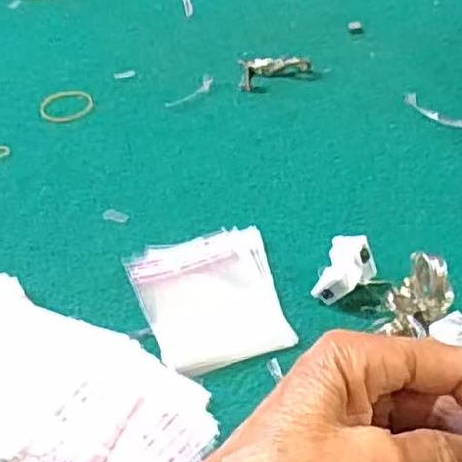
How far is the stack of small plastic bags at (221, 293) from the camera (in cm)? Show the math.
Opposite edges: (189, 241), (233, 364)
Physical size: about 7.5 cm
Size in pixels = sqrt((233 - 189)^2 + (364 - 241)^2) = 131 px
Focal length: about 700 px
Distance from the camera = focal length * physical size / size in pixels = 700 * 7.5 / 131 = 40.1 cm
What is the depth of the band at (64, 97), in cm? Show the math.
Opposite edges: (38, 109), (94, 104)
Physical size: about 4.6 cm
Size in pixels = sqrt((94 - 38)^2 + (109 - 104)^2) = 56 px
Distance from the camera = focal length * physical size / size in pixels = 700 * 4.6 / 56 = 57.5 cm
